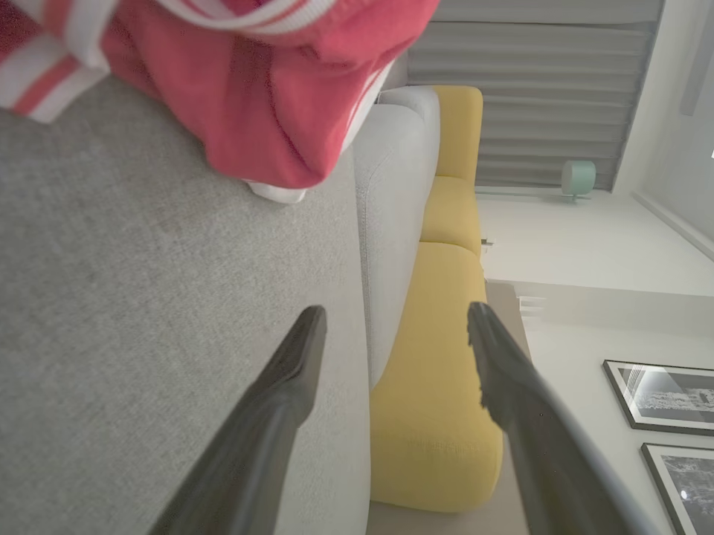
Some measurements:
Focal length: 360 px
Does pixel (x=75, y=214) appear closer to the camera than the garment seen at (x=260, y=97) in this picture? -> Yes
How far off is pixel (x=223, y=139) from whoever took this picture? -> From the lens, pixel (x=223, y=139) is about 13.8 cm away.
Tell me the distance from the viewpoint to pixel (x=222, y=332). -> In this image, the depth of pixel (x=222, y=332) is roughly 17.1 cm.
